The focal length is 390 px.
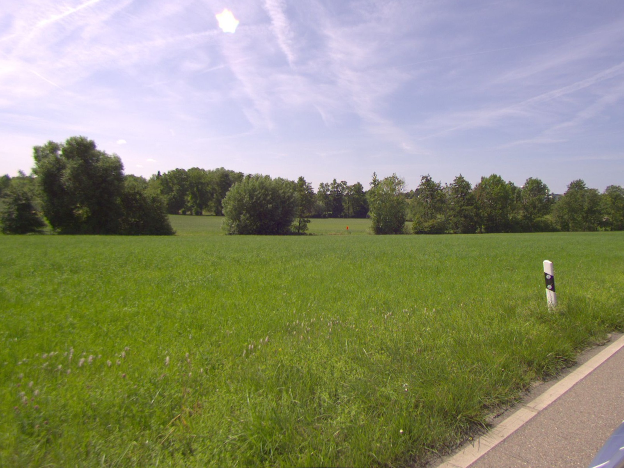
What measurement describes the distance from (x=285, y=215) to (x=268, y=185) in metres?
6.41

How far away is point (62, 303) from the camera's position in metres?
5.90

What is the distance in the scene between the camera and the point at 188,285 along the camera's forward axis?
7.61 meters

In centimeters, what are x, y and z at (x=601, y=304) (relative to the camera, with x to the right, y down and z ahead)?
(498, 117, 650)

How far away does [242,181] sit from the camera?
71.7 m

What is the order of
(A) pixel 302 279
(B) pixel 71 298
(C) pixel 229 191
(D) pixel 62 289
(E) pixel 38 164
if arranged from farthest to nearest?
(C) pixel 229 191, (E) pixel 38 164, (A) pixel 302 279, (D) pixel 62 289, (B) pixel 71 298

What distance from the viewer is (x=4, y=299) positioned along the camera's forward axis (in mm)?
6038

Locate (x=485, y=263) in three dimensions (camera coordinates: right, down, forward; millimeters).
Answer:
(6163, 1021, 13527)

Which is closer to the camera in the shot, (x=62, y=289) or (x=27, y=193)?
(x=62, y=289)

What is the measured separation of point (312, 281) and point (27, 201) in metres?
58.5

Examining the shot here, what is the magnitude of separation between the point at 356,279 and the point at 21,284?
697 centimetres

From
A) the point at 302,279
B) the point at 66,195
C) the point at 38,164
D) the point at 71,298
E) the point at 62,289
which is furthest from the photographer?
the point at 66,195

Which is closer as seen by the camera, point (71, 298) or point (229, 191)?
point (71, 298)

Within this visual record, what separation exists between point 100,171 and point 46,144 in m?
8.84

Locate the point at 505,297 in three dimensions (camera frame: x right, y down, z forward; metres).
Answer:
(3.83, 1.20, 7.53)

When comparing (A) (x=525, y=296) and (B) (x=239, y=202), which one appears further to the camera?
(B) (x=239, y=202)

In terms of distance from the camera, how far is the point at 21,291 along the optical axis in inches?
260

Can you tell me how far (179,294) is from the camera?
267 inches

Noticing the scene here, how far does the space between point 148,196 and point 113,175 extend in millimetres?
5972

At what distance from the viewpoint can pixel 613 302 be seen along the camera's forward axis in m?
6.50

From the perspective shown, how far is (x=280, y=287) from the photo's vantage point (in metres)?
7.94

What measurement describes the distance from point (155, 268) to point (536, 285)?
1003 centimetres

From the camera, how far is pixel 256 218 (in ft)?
233
